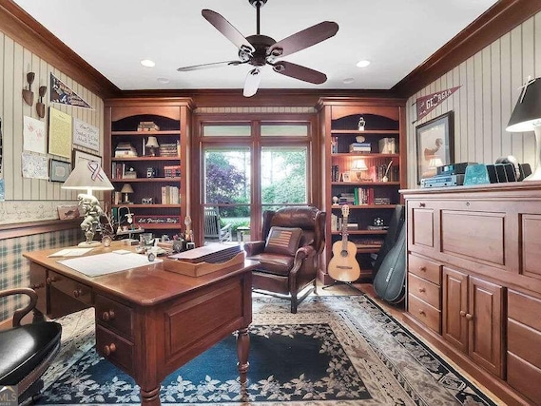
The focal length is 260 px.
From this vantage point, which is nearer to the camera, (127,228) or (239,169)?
(127,228)

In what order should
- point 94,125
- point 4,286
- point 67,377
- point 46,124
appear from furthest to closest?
point 94,125
point 46,124
point 4,286
point 67,377

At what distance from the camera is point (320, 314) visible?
2.52 meters

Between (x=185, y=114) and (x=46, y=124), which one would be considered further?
(x=185, y=114)

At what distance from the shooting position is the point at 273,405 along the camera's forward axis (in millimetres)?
1394

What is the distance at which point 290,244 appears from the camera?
287 centimetres

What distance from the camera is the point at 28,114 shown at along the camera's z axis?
7.36 feet

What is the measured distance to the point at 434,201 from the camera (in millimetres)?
1989

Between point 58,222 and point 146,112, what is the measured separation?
1758 millimetres

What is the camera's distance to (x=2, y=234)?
1.99 metres

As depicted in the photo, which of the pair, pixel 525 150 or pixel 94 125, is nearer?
pixel 525 150

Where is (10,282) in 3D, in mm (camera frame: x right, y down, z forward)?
(-2190, 672, 2093)

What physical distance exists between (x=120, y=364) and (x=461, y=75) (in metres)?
3.58

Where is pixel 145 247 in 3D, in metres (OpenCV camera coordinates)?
(-0.86, 0.31, 1.74)

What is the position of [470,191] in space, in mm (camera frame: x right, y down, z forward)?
(1240, -71, 1657)

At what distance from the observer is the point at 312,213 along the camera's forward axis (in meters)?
3.05

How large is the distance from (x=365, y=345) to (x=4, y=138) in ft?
10.8

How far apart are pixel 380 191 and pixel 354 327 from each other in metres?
2.19

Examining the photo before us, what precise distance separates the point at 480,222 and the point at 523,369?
76 cm

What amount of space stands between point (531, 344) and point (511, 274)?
332mm

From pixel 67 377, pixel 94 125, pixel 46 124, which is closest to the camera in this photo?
pixel 67 377

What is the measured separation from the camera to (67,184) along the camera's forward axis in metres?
1.94

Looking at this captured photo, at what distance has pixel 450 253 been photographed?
1.83 meters
